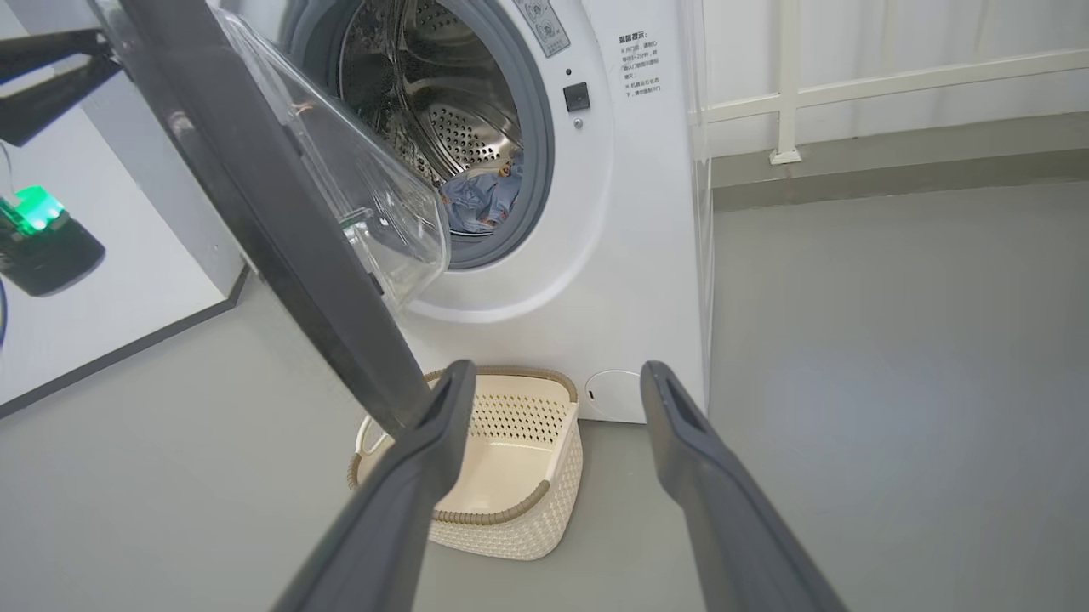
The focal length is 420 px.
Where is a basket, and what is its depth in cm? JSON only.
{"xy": [500, 517], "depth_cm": 38.2}
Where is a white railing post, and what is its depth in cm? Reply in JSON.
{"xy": [784, 155], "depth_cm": 99.5}
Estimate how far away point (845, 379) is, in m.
0.570
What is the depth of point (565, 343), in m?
0.532
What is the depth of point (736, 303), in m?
0.762
